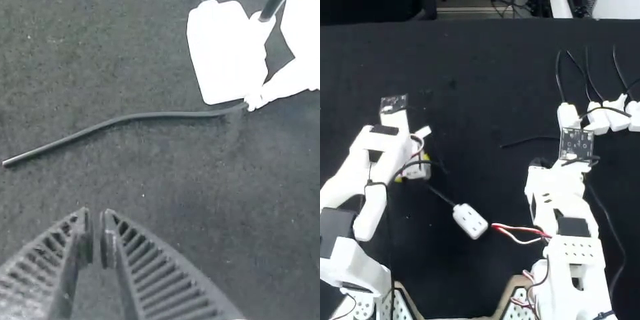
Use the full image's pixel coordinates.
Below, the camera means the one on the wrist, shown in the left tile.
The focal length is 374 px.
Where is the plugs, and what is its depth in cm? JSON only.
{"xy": [226, 49], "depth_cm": 18.3}
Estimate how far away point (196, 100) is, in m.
0.196
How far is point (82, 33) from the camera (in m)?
0.218
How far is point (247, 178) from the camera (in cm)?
17.8
